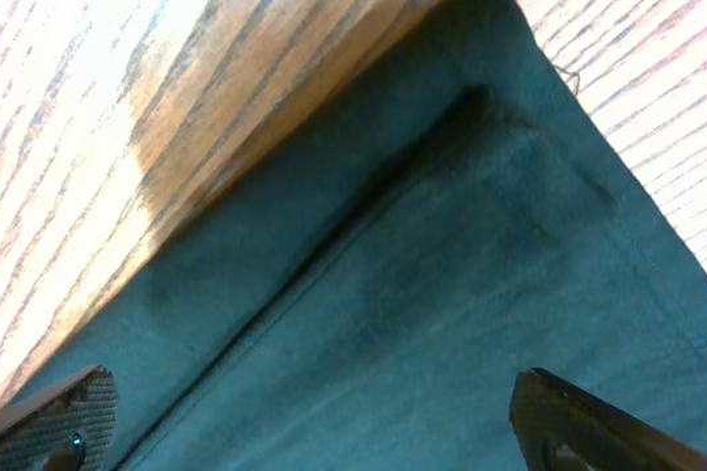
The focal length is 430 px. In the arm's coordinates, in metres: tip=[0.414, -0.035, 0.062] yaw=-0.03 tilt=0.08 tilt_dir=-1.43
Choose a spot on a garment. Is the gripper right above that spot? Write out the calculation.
Garment: at (440, 250)
Spot straight below the gripper: (311, 238)
Error right in the image: about 0.048 m
Error up in the image: about -0.006 m
Image right, in the arm's axes = (cos(yaw), sin(yaw)) = (cos(-0.03), sin(-0.03)) = (1.000, -0.030)
Image up, in the arm's axes = (-sin(yaw), cos(yaw)) = (0.030, 1.000)
Move = error right * image right + error up * image up = 0.048 * (1.000, -0.030) + (-0.006) * (0.030, 1.000) = (0.048, -0.007) m
Goal = tip + move = (0.414, -0.035) + (0.048, -0.007) = (0.462, -0.042) m
Distance to move = sqrt(0.048^2 + (-0.007)^2) = 0.049 m
Lined up (within 0.02 m)? 0.049 >= 0.02, so no
